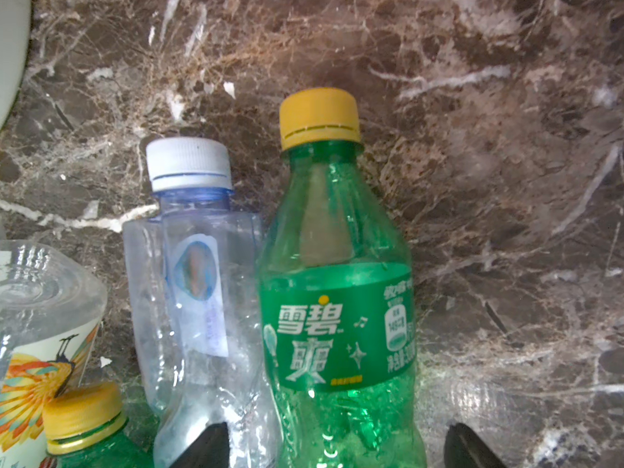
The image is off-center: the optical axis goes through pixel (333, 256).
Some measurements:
Express the location of the green bottle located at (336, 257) relative to the camera as a 3D vector in mm, with the axes being x right, y down, z forward. (1, -2, 99)
